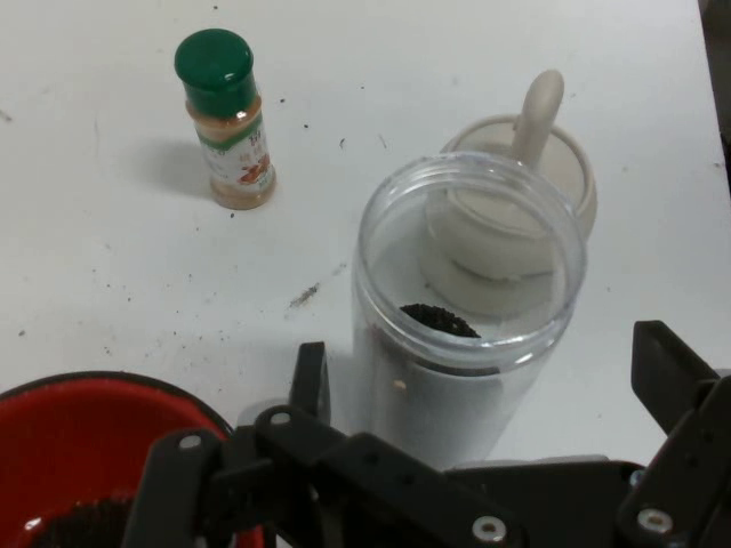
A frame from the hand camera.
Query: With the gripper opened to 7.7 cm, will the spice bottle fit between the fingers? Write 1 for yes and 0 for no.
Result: 1
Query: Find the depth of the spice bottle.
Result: Its depth is about 32.1 cm.
